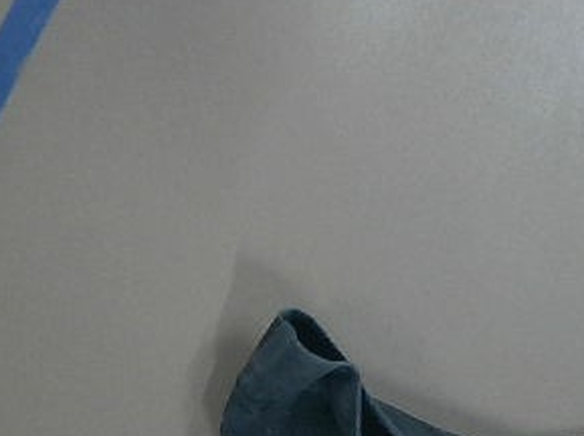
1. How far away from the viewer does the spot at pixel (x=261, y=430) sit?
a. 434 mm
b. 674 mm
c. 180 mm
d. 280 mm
d. 280 mm
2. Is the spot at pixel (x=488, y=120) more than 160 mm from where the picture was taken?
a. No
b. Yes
b. Yes
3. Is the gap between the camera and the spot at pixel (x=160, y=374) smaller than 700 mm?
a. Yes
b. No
a. Yes
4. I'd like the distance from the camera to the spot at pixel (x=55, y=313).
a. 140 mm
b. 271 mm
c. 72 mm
b. 271 mm
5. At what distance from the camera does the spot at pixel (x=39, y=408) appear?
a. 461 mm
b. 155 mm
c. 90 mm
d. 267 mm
d. 267 mm
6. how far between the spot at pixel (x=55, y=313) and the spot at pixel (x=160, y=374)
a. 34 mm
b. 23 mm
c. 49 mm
a. 34 mm
